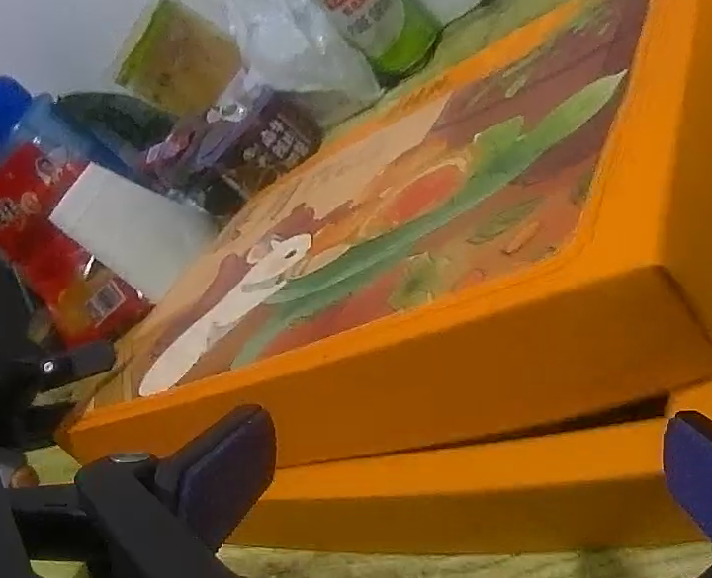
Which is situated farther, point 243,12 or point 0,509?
point 243,12

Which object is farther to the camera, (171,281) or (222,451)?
(171,281)

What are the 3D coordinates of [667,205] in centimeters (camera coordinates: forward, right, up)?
(15.6, 7.0, 1.9)

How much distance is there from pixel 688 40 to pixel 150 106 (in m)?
0.761

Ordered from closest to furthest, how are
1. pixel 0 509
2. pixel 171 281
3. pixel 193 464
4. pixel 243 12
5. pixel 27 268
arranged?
pixel 0 509 → pixel 193 464 → pixel 243 12 → pixel 171 281 → pixel 27 268

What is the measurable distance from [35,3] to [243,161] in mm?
423

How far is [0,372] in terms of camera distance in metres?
0.397

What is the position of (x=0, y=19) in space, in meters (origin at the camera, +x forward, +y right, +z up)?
(0.889, -0.502, 0.355)

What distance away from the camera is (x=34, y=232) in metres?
0.847

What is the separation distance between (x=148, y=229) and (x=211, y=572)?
710mm

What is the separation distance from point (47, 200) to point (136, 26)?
228mm

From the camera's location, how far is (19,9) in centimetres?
86.2

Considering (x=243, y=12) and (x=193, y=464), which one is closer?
(x=193, y=464)

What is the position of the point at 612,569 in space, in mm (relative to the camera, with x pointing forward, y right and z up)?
(212, 78, -90)

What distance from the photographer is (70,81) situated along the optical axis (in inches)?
36.94

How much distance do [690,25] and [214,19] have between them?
672mm

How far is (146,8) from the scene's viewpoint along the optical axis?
2.621ft

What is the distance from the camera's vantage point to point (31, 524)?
8.7 cm

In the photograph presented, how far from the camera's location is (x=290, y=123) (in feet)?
2.325

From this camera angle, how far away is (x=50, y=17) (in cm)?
85.8

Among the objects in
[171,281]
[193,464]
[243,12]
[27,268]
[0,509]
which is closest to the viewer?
[0,509]

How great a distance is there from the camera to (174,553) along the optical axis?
74 mm

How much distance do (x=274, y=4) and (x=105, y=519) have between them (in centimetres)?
65.7
